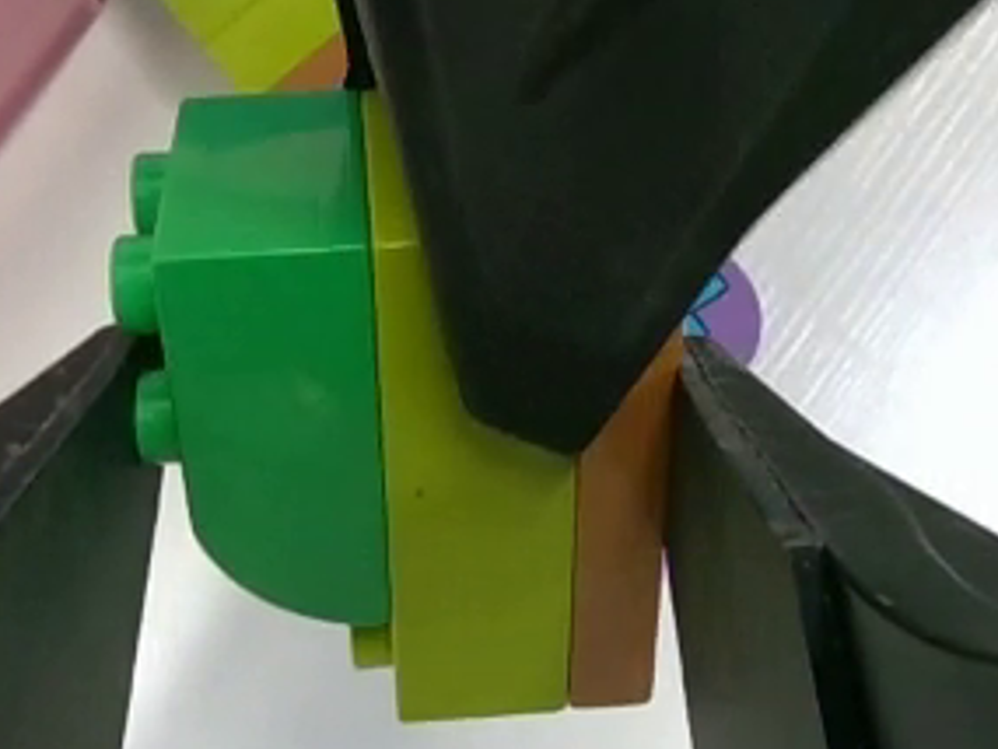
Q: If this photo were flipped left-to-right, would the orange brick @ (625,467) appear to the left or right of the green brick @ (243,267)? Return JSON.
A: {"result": "left"}
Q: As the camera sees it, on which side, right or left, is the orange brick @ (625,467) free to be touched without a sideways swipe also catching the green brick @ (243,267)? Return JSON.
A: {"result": "right"}
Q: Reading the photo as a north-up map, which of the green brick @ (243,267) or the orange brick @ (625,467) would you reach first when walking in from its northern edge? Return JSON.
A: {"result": "the green brick"}
